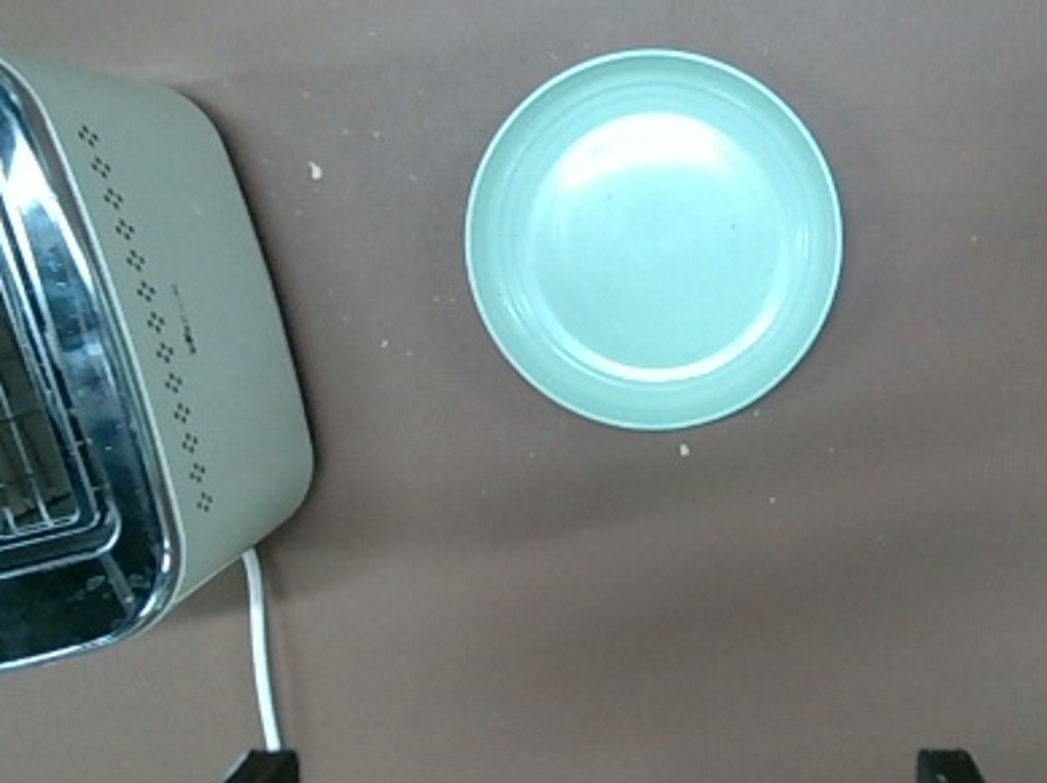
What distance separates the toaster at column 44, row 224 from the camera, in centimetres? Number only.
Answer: 39.3
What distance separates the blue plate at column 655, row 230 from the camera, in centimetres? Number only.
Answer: 56.6
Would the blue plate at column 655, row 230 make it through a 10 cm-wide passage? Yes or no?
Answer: no
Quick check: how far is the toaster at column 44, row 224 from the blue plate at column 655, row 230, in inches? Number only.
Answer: 11.3
